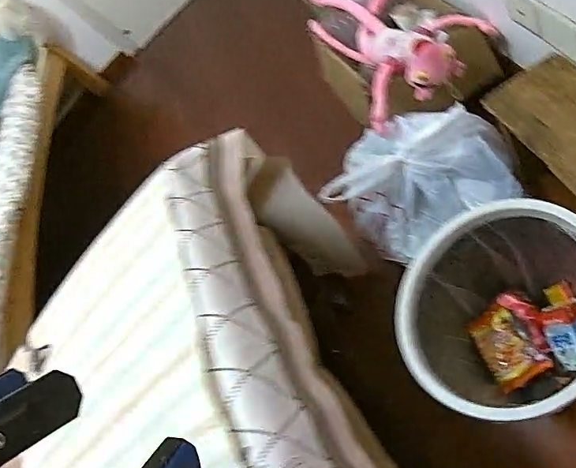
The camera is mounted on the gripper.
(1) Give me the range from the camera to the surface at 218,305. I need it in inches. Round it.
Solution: It's about 19in away.
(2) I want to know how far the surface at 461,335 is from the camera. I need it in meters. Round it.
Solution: It's 0.61m away.
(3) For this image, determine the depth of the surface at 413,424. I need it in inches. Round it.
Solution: Its depth is about 29in.
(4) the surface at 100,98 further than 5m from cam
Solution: no
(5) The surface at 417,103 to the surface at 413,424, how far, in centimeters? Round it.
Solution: Just about 55cm.
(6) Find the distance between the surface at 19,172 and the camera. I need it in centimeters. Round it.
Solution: Approximately 133cm.
